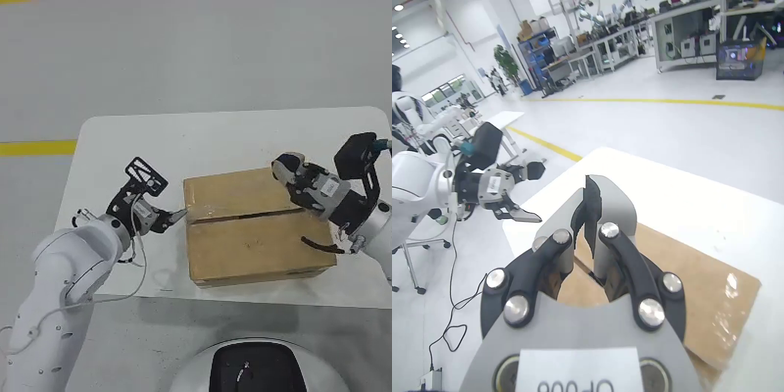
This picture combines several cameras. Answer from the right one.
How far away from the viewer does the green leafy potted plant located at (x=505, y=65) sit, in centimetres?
520.5
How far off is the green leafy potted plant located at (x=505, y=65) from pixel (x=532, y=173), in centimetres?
675.7
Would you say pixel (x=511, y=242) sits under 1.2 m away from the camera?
yes
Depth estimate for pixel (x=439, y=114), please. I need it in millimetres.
1577
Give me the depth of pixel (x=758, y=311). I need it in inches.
11.6
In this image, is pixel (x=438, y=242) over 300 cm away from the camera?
no
